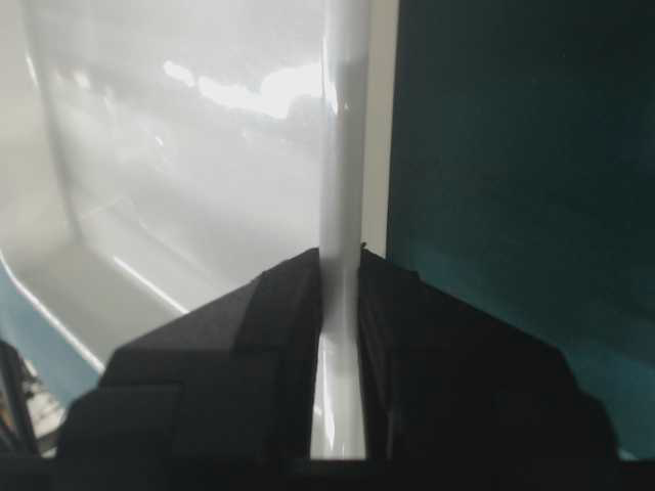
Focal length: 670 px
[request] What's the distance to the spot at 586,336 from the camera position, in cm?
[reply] 15.6cm
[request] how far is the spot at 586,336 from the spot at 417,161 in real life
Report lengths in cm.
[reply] 6.2cm
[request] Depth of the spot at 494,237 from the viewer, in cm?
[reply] 16.8cm
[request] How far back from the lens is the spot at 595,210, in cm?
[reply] 14.2cm
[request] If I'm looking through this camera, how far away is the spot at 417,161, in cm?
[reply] 18.0cm
